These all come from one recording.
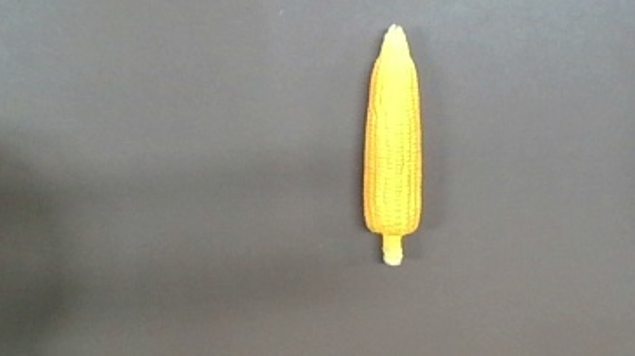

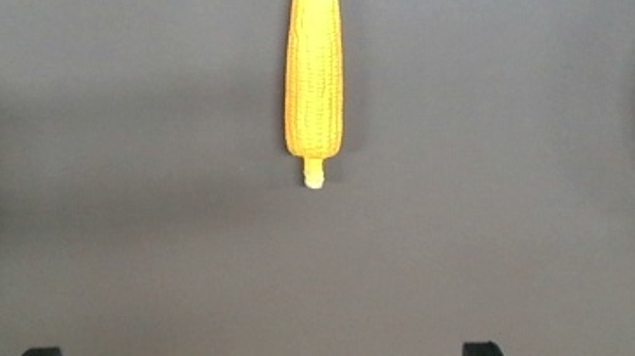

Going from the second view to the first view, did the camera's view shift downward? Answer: No.
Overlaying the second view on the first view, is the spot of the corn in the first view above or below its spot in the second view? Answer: Below.
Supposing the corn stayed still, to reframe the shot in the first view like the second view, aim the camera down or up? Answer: Down.
